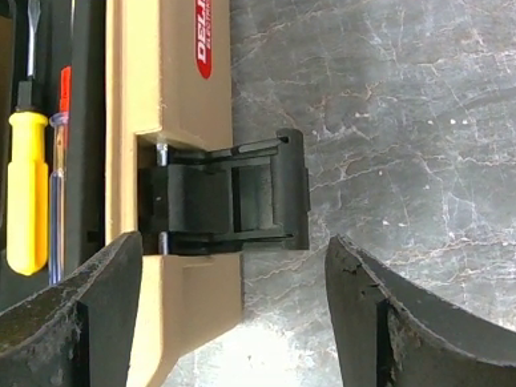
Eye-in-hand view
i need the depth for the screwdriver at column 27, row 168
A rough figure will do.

26 cm

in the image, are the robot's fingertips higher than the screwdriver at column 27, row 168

no

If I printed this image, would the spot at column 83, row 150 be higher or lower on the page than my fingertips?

higher

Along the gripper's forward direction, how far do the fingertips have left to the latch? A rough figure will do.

7 cm

